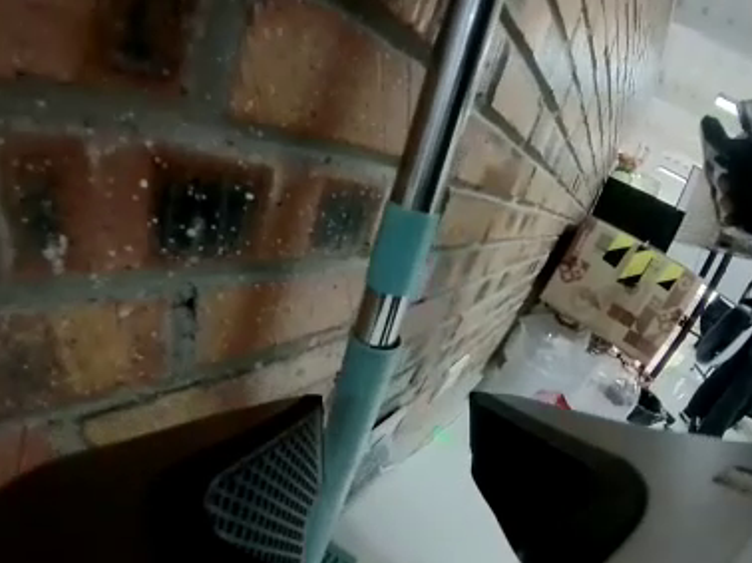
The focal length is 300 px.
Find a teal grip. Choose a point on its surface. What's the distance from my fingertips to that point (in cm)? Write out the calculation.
Where the fingertips would meet: pixel (421, 385), depth ≈ 11.0 cm
Teal grip: pixel (398, 255), depth ≈ 13.0 cm
Ahead = object depth − fingertip depth = 13.0 − 11.0 = 2.0 cm
Right of the fingertips ≈ -0.9 cm
Down from the fingertips ≈ -5.0 cm
Distance = √(ahead² + right² + down²) = √(2.0² + (-0.9)² + (-5.0)²) = 5.5 cm
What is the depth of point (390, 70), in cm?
13.1
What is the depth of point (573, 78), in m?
0.330
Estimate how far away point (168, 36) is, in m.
0.063
